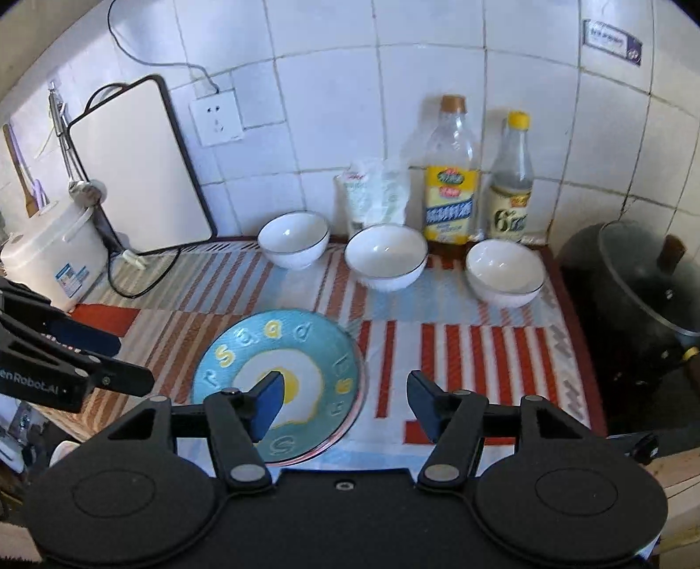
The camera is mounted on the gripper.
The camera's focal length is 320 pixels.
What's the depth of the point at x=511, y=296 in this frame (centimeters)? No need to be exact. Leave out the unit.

39

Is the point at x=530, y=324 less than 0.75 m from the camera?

yes

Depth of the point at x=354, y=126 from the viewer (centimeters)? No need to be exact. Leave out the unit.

47

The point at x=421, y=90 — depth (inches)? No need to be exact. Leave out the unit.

16

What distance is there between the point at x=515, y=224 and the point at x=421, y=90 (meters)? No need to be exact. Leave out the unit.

0.25

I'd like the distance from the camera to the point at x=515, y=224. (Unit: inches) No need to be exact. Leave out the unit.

18

